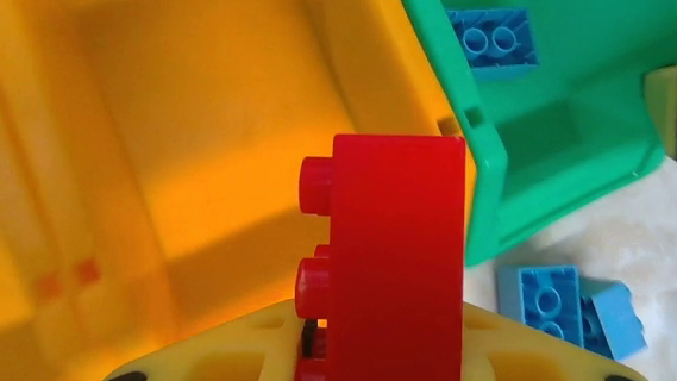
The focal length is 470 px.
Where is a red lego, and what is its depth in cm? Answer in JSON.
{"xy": [376, 373], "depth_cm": 5.5}
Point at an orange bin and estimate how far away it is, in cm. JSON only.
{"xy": [202, 19], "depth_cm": 21.5}
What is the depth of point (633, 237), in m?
0.259
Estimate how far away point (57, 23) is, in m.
0.179
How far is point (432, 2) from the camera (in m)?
0.160
